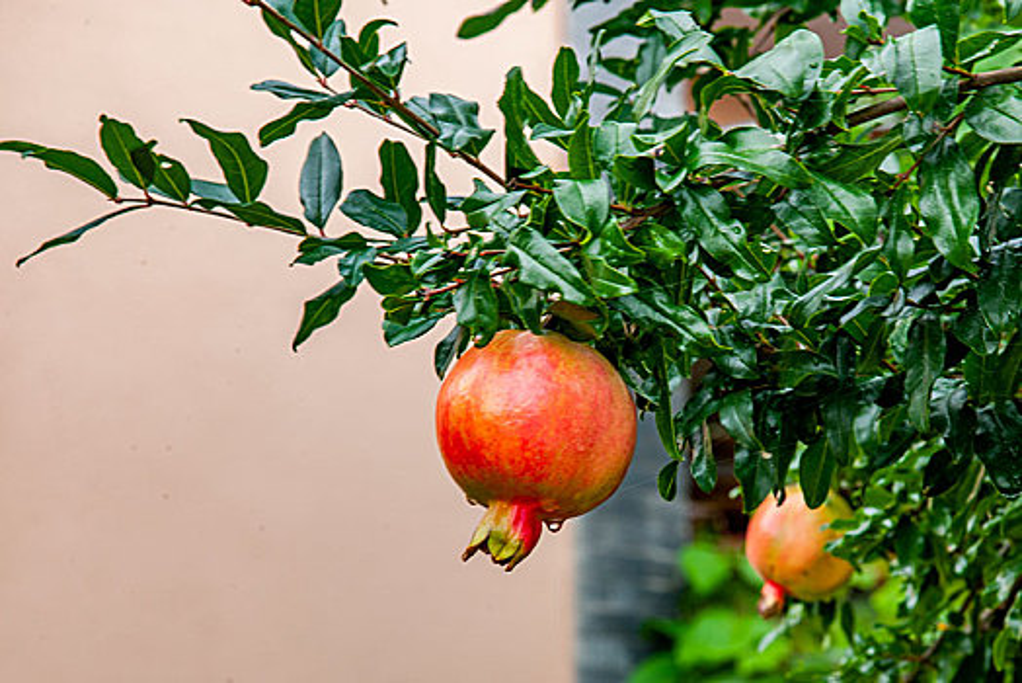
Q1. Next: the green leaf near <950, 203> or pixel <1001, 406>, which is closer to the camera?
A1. the green leaf near <950, 203>

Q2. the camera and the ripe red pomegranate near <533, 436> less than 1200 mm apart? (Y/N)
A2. Y

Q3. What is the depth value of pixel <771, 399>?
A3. approximately 98.3 cm

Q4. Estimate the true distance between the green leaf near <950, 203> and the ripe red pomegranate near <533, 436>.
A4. approximately 20.5 cm

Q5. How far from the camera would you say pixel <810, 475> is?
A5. approximately 102.1 cm

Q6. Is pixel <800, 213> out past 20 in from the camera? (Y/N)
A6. Y

